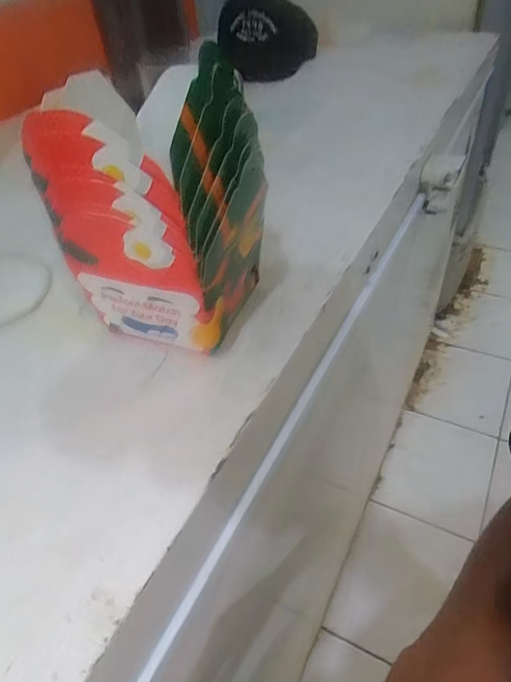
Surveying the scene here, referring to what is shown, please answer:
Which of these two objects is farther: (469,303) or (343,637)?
(469,303)

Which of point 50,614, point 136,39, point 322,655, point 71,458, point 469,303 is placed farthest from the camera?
point 469,303

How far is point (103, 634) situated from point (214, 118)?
257 mm

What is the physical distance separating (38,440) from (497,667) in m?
0.285

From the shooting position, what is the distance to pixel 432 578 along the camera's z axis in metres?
1.019

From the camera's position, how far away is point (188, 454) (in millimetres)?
289

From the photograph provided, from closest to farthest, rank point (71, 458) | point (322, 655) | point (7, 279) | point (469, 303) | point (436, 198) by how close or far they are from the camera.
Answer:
point (71, 458) → point (7, 279) → point (436, 198) → point (322, 655) → point (469, 303)

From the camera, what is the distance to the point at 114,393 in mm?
329

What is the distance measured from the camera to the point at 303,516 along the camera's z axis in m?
1.061

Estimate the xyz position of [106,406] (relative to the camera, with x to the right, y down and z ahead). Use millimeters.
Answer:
(-100, 44, 321)

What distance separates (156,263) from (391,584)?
981 millimetres

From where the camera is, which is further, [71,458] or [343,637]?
[343,637]

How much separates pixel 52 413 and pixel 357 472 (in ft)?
3.181

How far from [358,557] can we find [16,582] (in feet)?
3.076

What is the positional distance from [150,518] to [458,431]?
46.66 inches

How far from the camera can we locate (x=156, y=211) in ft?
0.820

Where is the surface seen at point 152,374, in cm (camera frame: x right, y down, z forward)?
(-7.3, 2.3, 33.7)

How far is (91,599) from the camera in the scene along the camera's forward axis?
229 millimetres

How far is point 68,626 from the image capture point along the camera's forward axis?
0.725 feet

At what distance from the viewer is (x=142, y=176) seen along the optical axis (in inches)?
9.37

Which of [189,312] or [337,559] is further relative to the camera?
[337,559]

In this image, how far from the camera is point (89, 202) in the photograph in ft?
0.858

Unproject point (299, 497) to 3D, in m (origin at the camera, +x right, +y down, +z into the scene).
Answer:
(0.101, 0.357, 1.087)
